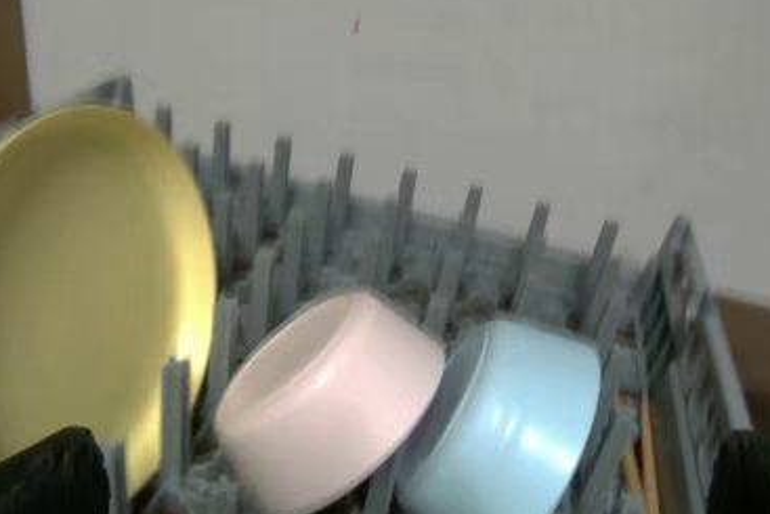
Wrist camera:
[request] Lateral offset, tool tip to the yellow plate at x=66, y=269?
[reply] 6.0 in left
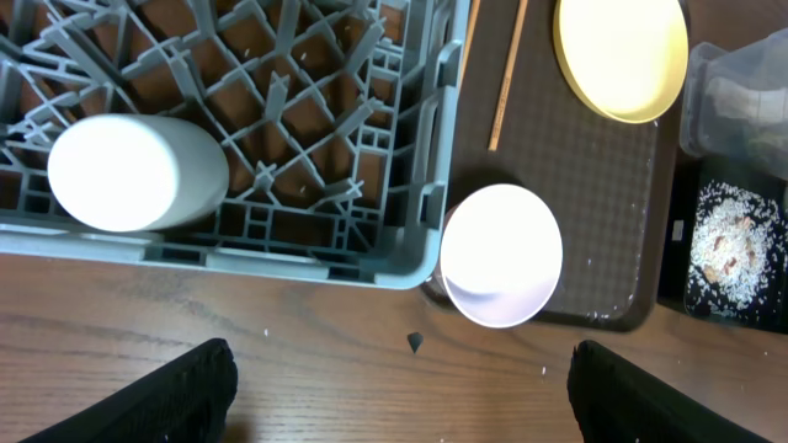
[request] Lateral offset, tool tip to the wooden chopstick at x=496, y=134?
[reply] 3.8 in right
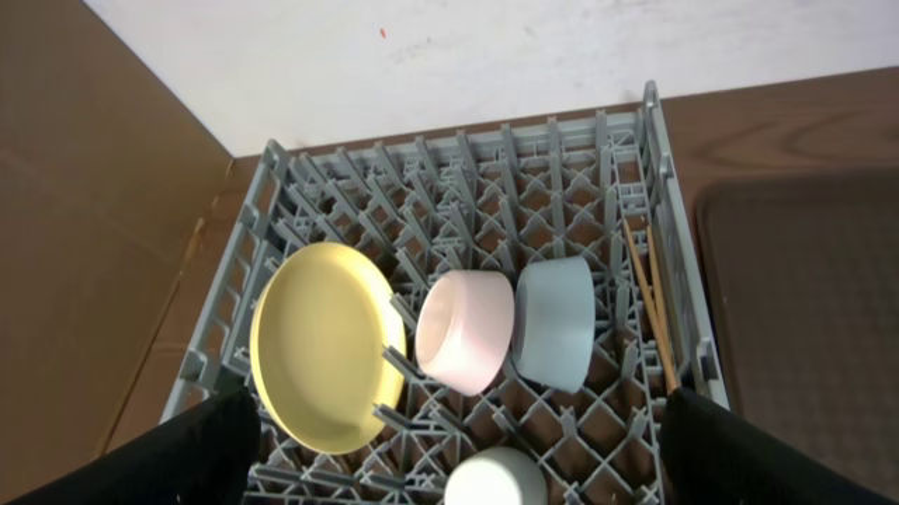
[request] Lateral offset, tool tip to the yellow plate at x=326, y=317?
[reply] 4.6 in left
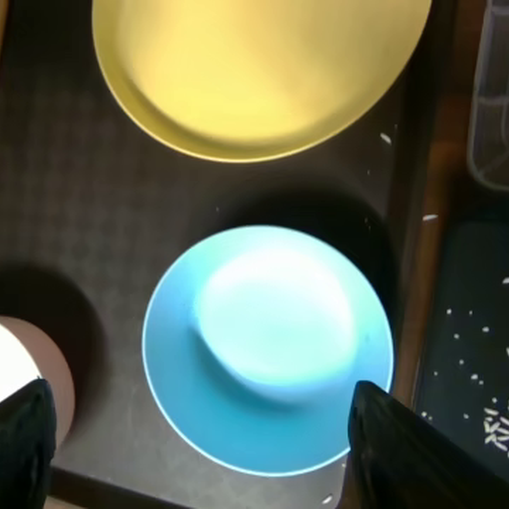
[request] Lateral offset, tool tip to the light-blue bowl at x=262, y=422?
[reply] 1.4 in right
